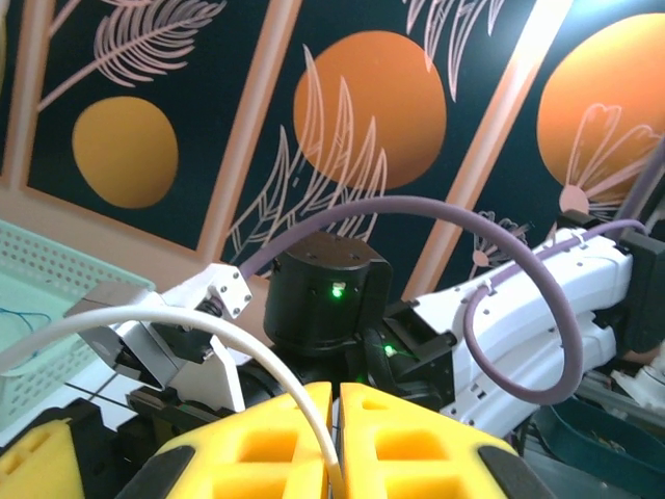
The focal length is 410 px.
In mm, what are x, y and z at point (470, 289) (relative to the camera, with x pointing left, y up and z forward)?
(-111, -30, 327)

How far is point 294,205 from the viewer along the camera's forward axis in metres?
0.661

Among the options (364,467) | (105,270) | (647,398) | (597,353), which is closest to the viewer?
(364,467)

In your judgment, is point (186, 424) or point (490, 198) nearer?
point (186, 424)

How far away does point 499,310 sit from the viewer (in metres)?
0.306

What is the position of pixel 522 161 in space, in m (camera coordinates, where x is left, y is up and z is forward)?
(-0.288, 0.135, 0.614)

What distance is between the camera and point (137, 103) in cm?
64.0

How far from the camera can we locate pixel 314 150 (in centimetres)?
63.6

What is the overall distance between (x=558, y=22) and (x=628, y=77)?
0.127 meters

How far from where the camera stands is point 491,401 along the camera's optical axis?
1.164 ft

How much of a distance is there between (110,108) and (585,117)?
2.367 ft

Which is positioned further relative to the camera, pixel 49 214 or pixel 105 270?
pixel 49 214

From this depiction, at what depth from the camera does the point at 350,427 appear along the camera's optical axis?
0.229ft

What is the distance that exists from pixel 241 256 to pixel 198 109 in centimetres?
24.1

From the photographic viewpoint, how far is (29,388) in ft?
1.331

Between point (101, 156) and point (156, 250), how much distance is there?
0.573ft

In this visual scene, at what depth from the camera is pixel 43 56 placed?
2.076ft

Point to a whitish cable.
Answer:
(208,325)
